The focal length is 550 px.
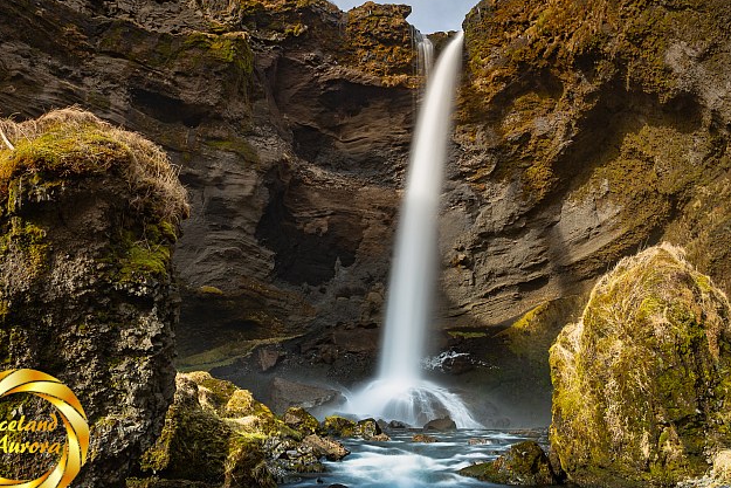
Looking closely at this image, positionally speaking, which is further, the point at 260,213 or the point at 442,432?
the point at 260,213

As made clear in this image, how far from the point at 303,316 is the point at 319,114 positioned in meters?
16.5

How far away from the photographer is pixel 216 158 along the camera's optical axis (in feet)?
115

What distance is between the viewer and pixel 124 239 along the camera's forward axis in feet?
19.3

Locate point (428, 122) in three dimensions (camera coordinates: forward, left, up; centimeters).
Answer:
(4102, -462, 899)

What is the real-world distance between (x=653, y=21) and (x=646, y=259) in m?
20.7

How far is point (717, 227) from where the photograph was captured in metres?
26.5

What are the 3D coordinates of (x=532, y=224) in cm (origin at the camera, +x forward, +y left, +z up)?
(3539, -1048, 126)

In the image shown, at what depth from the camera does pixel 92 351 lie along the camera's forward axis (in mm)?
5351

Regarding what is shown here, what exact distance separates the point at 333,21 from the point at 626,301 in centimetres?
3814

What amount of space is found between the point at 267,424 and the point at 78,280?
31.6 ft

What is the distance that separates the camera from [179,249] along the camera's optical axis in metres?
33.3

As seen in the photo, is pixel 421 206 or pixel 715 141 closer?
pixel 715 141

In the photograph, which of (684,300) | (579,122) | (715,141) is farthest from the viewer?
(579,122)

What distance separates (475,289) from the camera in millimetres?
35738

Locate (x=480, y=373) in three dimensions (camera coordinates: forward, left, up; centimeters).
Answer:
(2903, -590, -671)

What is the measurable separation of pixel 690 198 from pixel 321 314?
23.0 metres

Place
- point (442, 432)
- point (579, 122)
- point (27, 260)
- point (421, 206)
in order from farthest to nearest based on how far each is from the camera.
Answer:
point (421, 206)
point (579, 122)
point (442, 432)
point (27, 260)

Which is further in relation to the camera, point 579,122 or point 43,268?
point 579,122

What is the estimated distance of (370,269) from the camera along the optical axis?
4061 centimetres

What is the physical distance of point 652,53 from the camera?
27.9m

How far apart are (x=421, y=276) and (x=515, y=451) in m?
26.1

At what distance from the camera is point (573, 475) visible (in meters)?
11.0
